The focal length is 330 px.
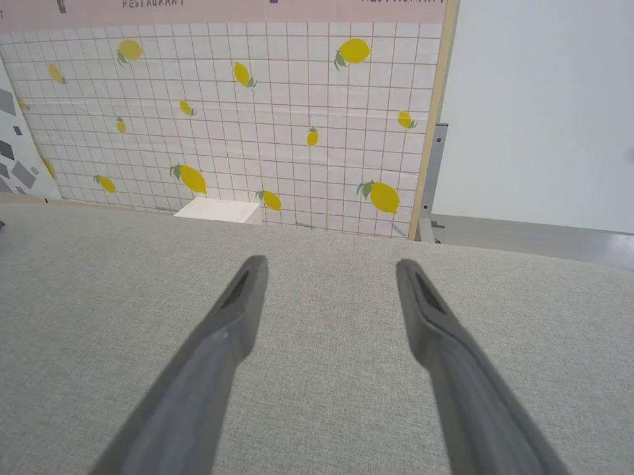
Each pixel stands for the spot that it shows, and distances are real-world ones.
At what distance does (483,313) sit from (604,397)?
10.7cm

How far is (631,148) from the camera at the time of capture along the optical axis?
87.6 cm

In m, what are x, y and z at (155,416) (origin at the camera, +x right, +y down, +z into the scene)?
(-0.031, 0.034, 0.062)

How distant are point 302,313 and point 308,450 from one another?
121mm

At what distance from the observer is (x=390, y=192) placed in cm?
90.1

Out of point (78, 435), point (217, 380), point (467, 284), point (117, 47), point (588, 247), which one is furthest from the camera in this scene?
point (588, 247)

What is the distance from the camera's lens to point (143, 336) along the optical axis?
28.3 centimetres

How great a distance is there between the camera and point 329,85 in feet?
2.62

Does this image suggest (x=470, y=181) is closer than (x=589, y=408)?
No

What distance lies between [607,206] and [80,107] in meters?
1.66

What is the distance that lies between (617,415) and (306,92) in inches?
31.91

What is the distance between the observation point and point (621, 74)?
797 millimetres

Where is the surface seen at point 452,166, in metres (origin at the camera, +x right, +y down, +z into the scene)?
(0.426, -0.223, 1.019)

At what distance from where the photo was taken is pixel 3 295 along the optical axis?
1.075ft

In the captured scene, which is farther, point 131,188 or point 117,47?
point 131,188

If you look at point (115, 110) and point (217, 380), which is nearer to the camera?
point (217, 380)

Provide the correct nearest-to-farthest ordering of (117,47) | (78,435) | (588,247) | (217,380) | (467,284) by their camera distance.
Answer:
(217,380), (78,435), (467,284), (117,47), (588,247)

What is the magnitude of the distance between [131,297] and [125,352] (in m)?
0.07

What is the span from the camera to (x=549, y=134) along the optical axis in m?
0.91

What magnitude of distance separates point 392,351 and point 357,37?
2.364 ft

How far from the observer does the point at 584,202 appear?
98.3 centimetres

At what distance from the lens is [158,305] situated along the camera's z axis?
1.033ft

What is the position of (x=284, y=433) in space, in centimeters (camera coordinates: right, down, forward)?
(-2.1, 12.8, 21.2)
